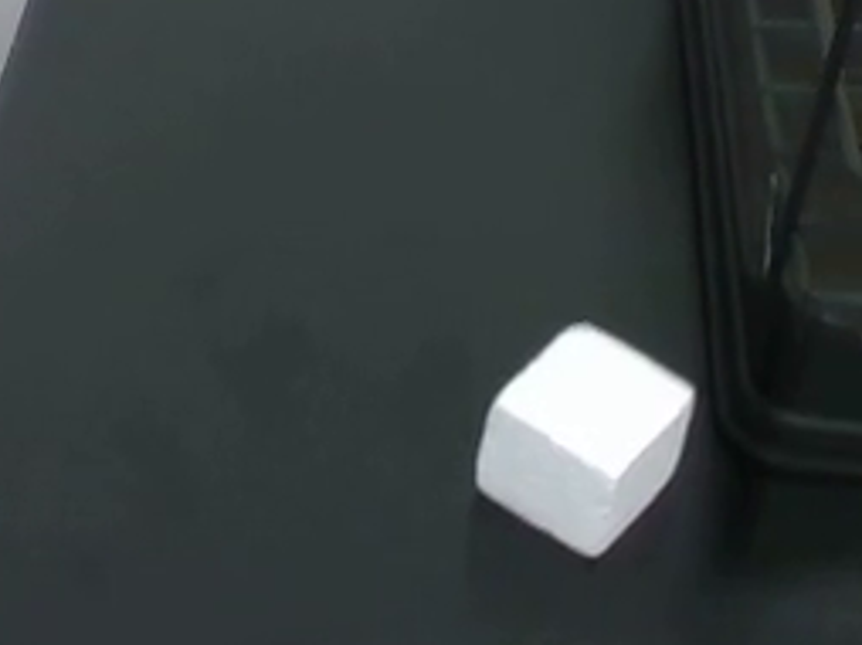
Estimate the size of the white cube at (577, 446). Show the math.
True span ≈ 4.7 cm
Edges: (531, 524), (636, 350)
Span in the image = sqrt((636 - 531)^2 + (524 - 350)^2) = 203 px
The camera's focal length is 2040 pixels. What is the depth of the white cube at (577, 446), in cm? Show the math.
Distance from the camera = focal length * true span / span in the image = 2040 * 4.7 / 203 = 47.2 cm
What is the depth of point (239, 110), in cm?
58.9
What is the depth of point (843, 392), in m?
0.487
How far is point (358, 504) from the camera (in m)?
0.471
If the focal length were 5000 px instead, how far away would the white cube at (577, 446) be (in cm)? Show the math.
Distance from the camera = focal length * true span / span in the image = 5000 * 4.7 / 203 = 115.8 cm
